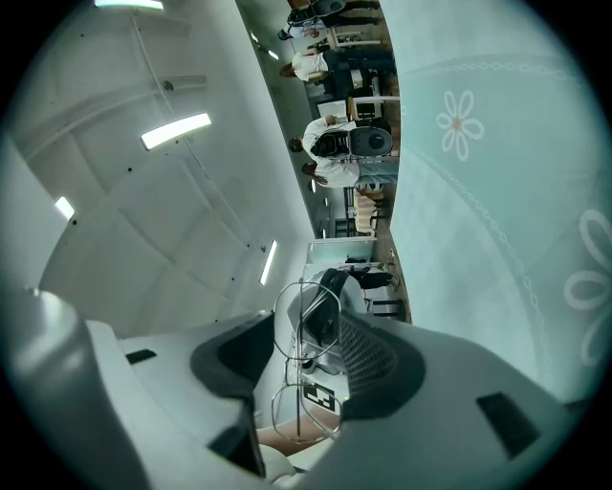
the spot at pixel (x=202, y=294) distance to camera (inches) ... 94
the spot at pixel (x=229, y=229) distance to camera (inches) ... 124
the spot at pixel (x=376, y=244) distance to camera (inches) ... 160
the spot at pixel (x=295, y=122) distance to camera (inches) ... 190
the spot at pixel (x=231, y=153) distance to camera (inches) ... 118
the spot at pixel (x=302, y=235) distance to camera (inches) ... 200
